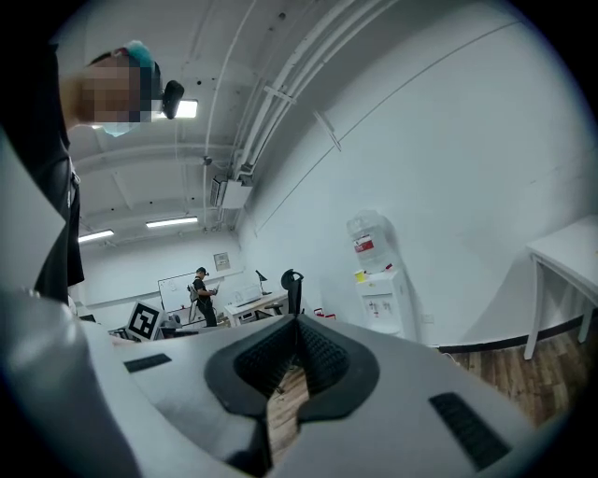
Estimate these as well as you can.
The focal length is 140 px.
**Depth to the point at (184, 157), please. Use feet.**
5.9 feet

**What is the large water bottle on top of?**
Dispenser

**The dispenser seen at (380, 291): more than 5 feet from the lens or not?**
no

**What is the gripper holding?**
Nothing, it's empty

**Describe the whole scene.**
A wide-angle view shows a gripper with dark fingers in a white-walled room with a wood-look floor and exposed ceiling pipes. A water dispenser stands against the wall, with a white table to the right. One person leans in close at the upper left, and another stands in the background near a desk.

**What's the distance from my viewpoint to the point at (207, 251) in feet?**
13.0 feet

